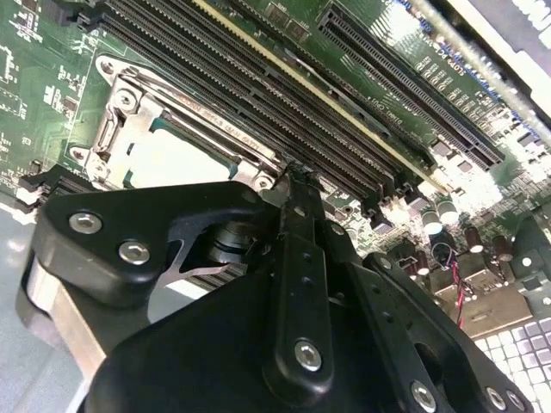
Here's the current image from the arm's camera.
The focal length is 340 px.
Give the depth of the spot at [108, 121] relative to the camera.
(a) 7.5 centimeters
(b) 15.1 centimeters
b
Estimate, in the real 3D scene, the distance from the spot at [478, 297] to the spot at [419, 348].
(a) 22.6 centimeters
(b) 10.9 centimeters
b
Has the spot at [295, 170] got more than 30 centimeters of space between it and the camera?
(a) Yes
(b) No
b
